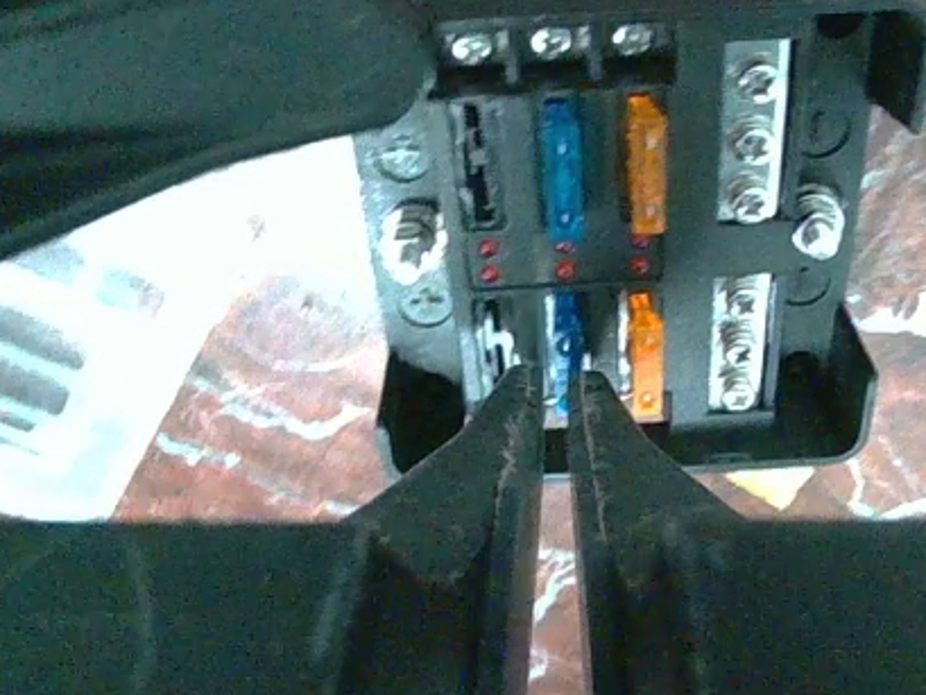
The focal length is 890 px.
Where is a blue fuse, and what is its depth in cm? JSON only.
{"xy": [562, 127], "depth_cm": 12.7}
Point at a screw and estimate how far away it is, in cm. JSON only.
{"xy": [818, 211], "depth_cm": 14.2}
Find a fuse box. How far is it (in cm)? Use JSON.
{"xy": [616, 179], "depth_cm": 13.6}
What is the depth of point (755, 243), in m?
0.14
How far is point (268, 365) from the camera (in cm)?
18.5
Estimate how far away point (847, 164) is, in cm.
14.4
